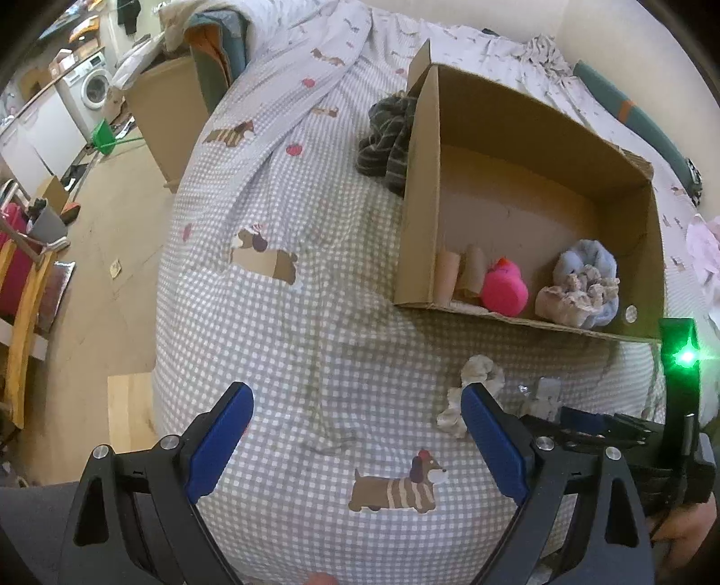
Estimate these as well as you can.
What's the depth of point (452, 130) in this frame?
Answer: The camera is 220 millimetres from point (452, 130).
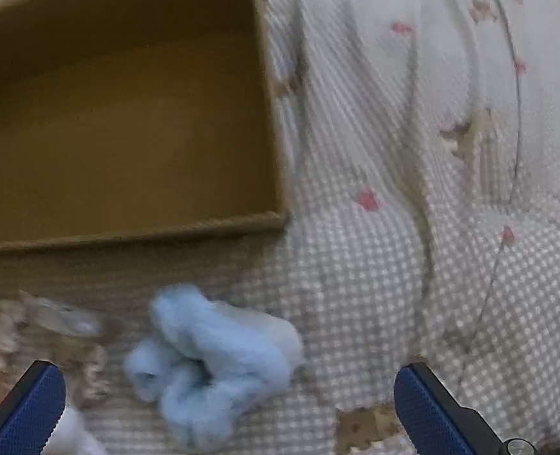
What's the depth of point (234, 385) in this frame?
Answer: The camera is 181 millimetres from point (234, 385).
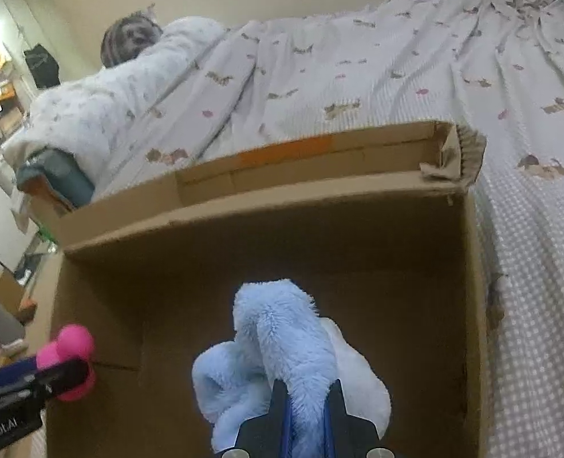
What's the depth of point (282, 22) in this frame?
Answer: The camera is 1131 millimetres from point (282, 22).
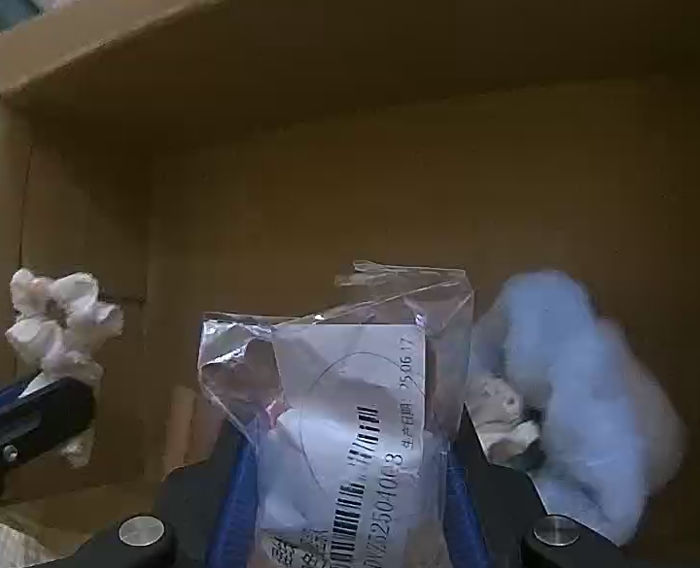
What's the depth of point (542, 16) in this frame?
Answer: The camera is 169 millimetres from point (542, 16).
